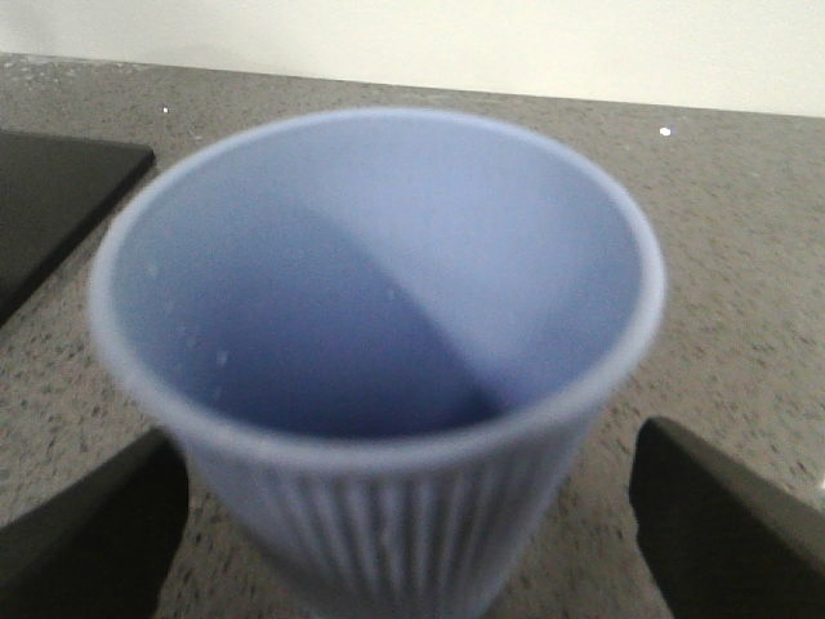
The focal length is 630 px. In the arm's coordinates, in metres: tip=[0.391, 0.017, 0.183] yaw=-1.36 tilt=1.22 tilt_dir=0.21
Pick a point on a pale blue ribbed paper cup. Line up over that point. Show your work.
Pale blue ribbed paper cup: at (380, 324)
Spot straight below the gripper: (428, 608)
Gap right in the picture: about -0.008 m
Gap up in the picture: about 0.040 m
Picture right, in the arm's axes = (cos(yaw), sin(yaw)) = (cos(-1.36), sin(-1.36)) = (0.209, -0.978)
Picture up, in the arm's axes = (-sin(yaw), cos(yaw)) = (0.978, 0.209)
Move = gap right * picture right + gap up * picture up = -0.008 * (0.209, -0.978) + 0.040 * (0.978, 0.209) = (0.037, 0.016) m
Goal = tip + move = (0.391, 0.017) + (0.037, 0.016) = (0.428, 0.033) m
Length of the move = sqrt(0.037^2 + 0.016^2) = 0.040 m
Lined up before moving (within 0.02 m)? 0.040 >= 0.02, so no
